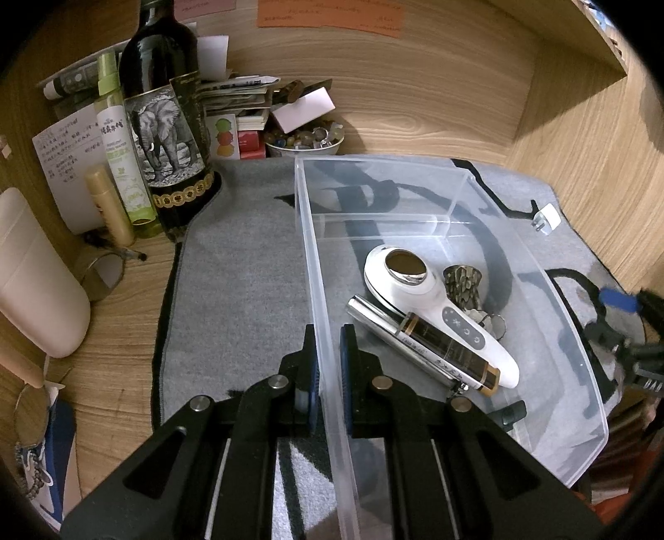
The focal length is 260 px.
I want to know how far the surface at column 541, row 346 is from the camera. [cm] 13.4 centimeters
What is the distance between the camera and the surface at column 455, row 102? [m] 0.347 meters
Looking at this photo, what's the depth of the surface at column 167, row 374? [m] 0.141 meters
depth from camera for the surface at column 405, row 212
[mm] 235 millimeters
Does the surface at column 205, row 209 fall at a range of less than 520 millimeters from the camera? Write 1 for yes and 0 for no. 1
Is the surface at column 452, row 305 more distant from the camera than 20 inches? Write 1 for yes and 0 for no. 0
